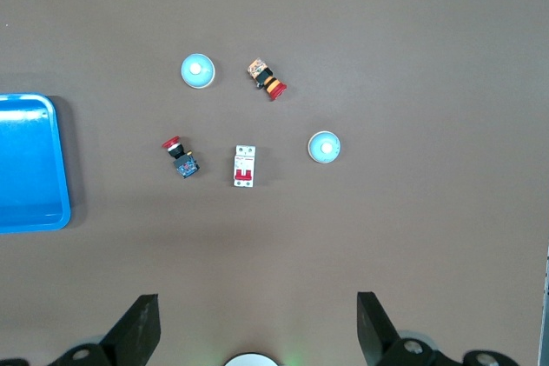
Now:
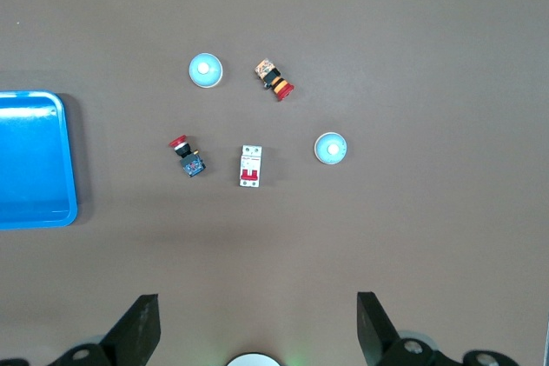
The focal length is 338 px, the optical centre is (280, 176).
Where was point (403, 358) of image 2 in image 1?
on the gripper
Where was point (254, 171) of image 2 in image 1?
[247, 171]
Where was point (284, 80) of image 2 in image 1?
[276, 79]
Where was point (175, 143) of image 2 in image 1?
[169, 144]
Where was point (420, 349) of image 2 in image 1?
on the gripper
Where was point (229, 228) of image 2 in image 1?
[224, 228]
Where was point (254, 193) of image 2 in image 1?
[248, 193]
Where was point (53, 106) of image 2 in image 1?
[44, 109]
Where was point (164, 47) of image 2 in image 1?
[156, 48]
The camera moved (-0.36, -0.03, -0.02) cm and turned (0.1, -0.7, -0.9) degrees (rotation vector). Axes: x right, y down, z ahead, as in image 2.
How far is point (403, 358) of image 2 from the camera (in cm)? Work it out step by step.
Match in image 1: it moves with the camera, so can't triangulate
Estimated depth ≈ 9.9 cm
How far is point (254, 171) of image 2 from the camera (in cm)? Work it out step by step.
Match in image 1: (247, 171)
Lens distortion: small
Without the rotation = (247, 171) rotated by (-0.1, 0.7, 0.9) degrees = (251, 171)
Shift in x = 251 - 254 = -3 px, too small to triangulate
Estimated depth ≈ 61.4 cm
